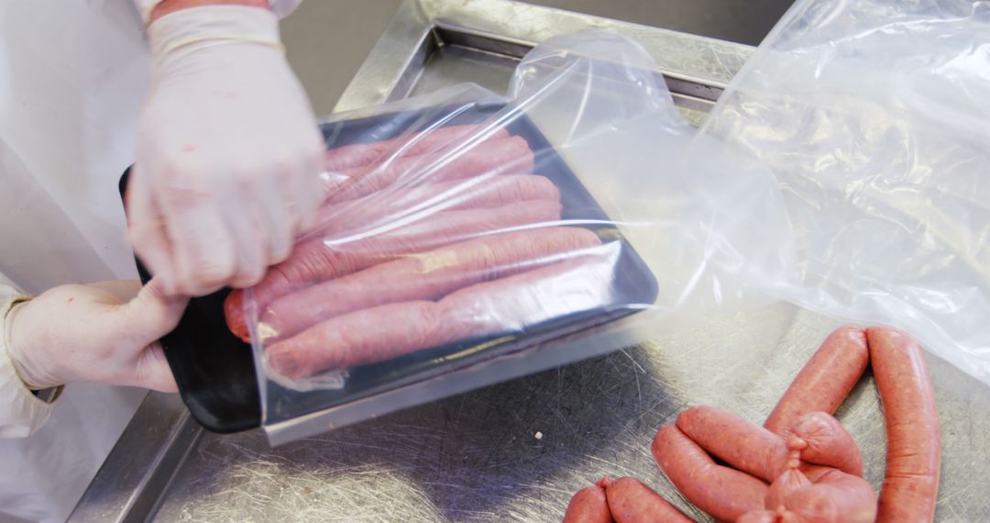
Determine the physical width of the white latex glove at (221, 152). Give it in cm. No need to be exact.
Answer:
Roughly 10 cm
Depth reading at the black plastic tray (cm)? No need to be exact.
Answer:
Roughly 49 cm
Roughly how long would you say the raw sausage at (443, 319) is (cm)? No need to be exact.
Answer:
Roughly 19 cm
